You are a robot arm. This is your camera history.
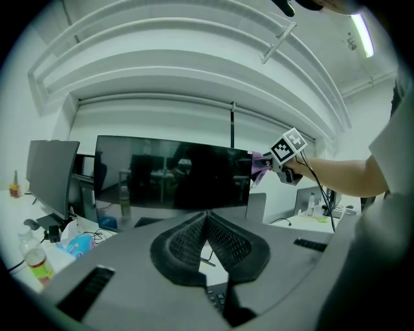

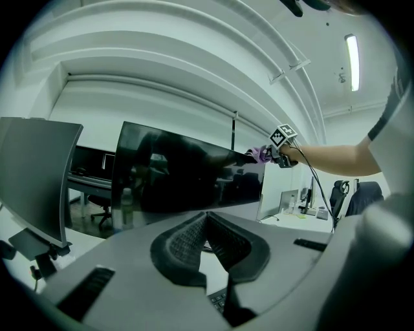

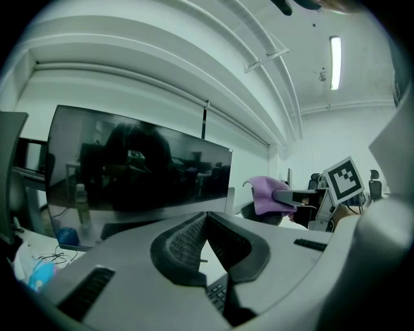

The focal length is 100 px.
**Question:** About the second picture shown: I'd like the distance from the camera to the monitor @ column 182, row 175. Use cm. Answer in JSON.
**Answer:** {"answer_cm": 28.3}

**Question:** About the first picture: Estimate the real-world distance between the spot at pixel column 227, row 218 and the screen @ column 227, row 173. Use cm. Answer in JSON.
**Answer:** {"answer_cm": 29.1}

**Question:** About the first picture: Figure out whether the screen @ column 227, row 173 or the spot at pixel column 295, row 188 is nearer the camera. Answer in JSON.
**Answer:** {"answer": "screen @ column 227, row 173"}

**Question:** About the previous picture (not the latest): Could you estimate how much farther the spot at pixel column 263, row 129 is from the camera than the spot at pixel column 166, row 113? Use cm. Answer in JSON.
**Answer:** {"answer_cm": 53.5}

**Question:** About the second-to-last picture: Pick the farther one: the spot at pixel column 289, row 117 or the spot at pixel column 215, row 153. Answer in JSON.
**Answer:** {"answer": "spot at pixel column 289, row 117"}

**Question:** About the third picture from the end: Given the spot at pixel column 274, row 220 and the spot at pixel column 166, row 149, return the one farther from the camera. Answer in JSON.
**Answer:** {"answer": "spot at pixel column 274, row 220"}

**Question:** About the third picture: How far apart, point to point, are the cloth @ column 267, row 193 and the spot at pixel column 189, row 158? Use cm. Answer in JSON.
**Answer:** {"answer_cm": 25.2}

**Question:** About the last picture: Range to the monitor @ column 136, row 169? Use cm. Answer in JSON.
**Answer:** {"answer_cm": 21.5}

